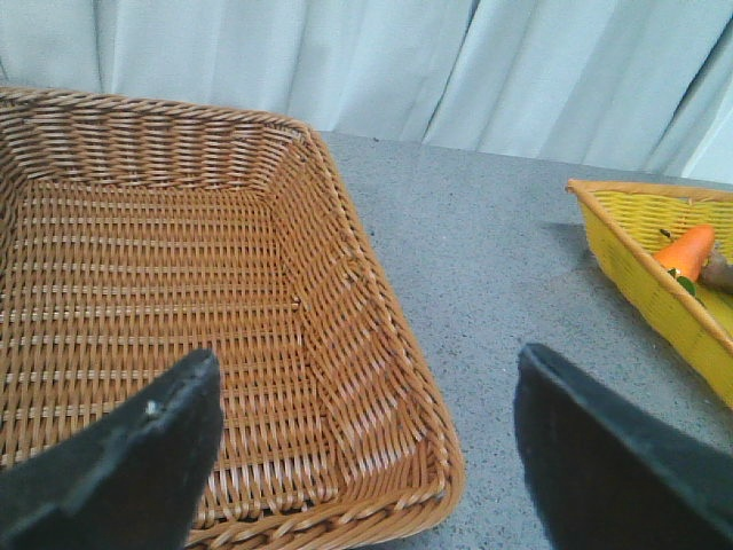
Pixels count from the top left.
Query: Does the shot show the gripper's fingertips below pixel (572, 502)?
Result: no
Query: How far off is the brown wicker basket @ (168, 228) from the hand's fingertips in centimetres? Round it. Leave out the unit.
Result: 31
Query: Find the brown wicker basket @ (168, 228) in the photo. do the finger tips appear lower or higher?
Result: lower
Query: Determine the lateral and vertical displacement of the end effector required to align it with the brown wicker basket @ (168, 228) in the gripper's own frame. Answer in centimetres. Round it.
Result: left: 13, down: 5
